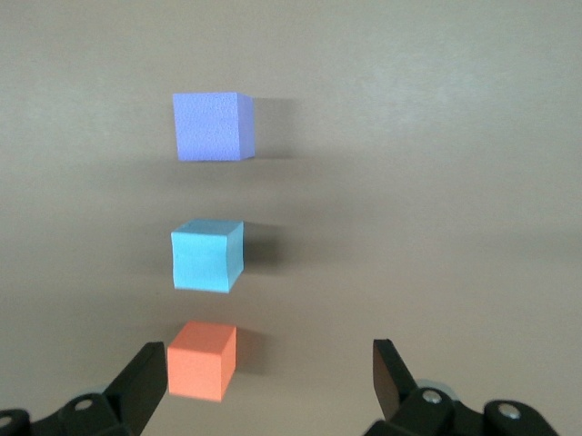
Give the horizontal offset in the image from the fingertips to the orange block at (x=203, y=350).
(A) left 87 mm
(B) right 87 mm

(A) left 87 mm

Give the horizontal offset in the image from the fingertips to the blue block at (x=206, y=245).
(A) left 72 mm
(B) right 72 mm

(A) left 72 mm

Give the horizontal offset in the image from the fingertips to the purple block at (x=215, y=122).
(A) left 58 mm
(B) right 58 mm

(A) left 58 mm

Tell me whether the jaws would still fall short of the orange block at (x=203, y=350) once pushed 100 mm along their axis.
(A) No
(B) Yes

(B) Yes

